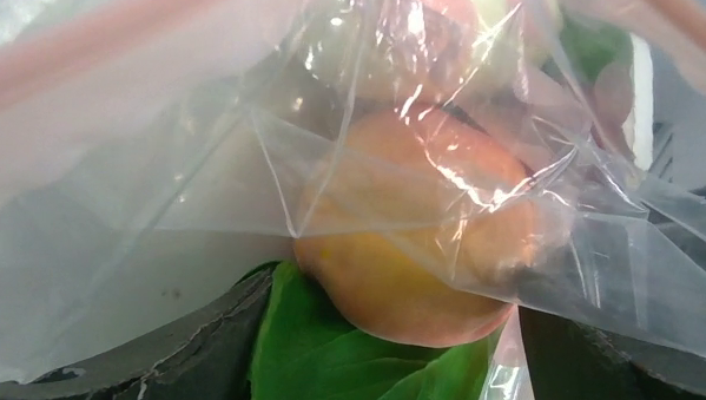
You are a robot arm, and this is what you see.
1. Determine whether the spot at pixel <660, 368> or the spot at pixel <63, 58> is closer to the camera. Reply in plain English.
Going with the spot at pixel <660, 368>.
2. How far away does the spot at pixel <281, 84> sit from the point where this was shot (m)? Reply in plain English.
I'd say 0.163 m.
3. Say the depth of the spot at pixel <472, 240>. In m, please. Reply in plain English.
About 0.126 m.
